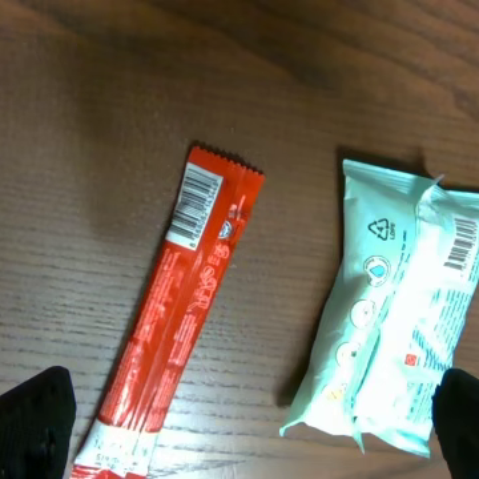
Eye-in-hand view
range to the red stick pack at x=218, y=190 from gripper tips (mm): 101
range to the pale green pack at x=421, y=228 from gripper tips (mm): 121
